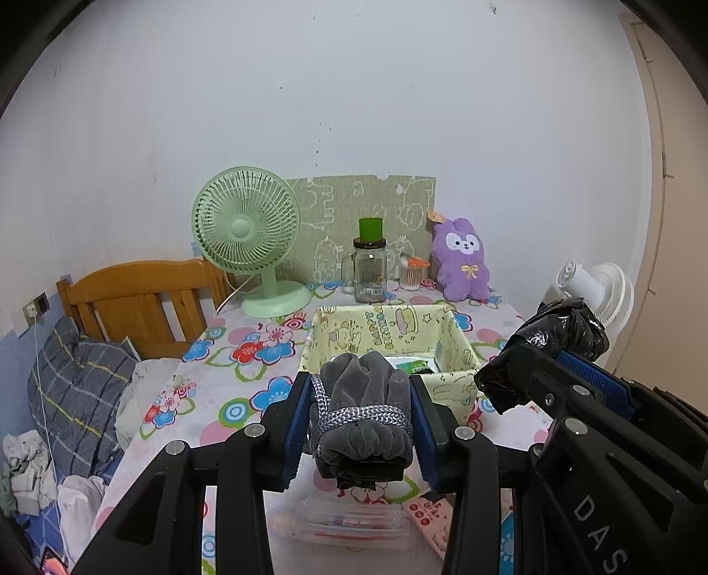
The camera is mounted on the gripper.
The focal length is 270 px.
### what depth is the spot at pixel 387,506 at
219 millimeters

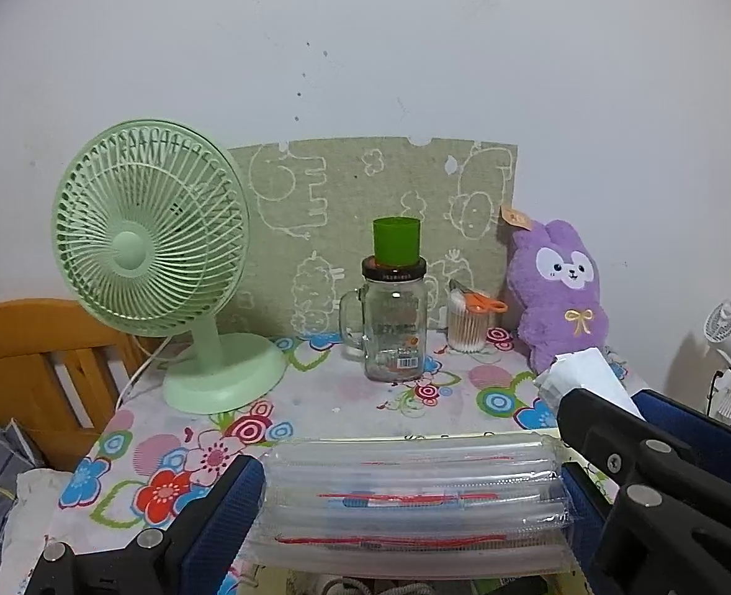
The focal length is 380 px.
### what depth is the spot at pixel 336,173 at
498 millimeters

